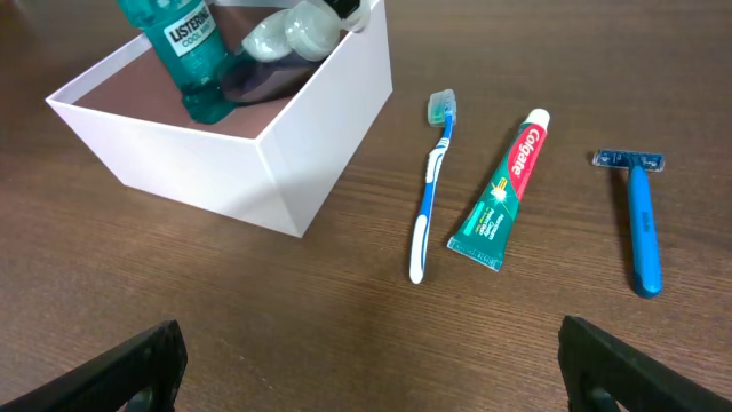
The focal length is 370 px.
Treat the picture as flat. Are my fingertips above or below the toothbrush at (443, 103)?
Below.
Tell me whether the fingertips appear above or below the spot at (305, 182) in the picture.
Below.
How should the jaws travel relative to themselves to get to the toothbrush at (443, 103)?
Right 6.9 centimetres, up 1.7 centimetres and forward 26.3 centimetres.
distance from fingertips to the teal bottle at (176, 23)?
31.8 centimetres.
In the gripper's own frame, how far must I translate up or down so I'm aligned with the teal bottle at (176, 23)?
Up 8.1 centimetres.
